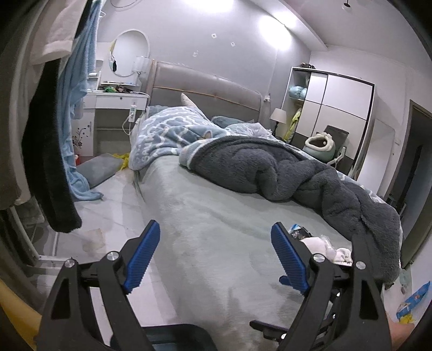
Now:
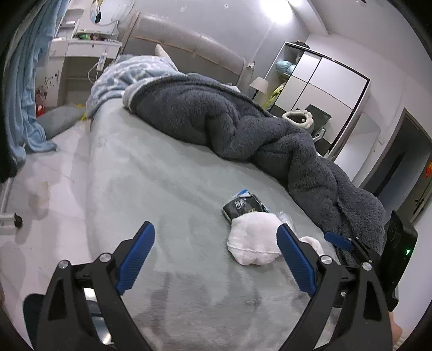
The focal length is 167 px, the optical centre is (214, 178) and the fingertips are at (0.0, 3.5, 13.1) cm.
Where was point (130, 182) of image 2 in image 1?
[220, 232]
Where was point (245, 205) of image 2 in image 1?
[299, 235]
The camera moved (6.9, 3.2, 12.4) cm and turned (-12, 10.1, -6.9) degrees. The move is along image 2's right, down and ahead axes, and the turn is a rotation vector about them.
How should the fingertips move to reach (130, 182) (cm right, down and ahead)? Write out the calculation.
Match in image 1: (220, 232)
Lens distortion: too large to triangulate
Estimated depth ≈ 23.6 cm
Right of the camera ≈ -13.0 cm
Down from the camera ≈ 0.6 cm
Offset = (right, down, depth) − fingertips = (-13.0, 0.6, 23.6) − (0.0, 3.5, 13.1) = (-13.0, -2.9, 10.5) cm
Between the fingers? no
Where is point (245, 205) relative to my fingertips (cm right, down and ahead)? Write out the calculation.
Match in image 1: (299, 235)
Lens distortion: too large to triangulate
Estimated depth ≈ 24.9 cm
Right of the camera ≈ 4.8 cm
Down from the camera ≈ 4.1 cm
Offset = (right, down, depth) − fingertips = (4.8, 4.1, 24.9) − (0.0, 3.5, 13.1) = (4.8, 0.6, 11.8) cm
Between the fingers? no
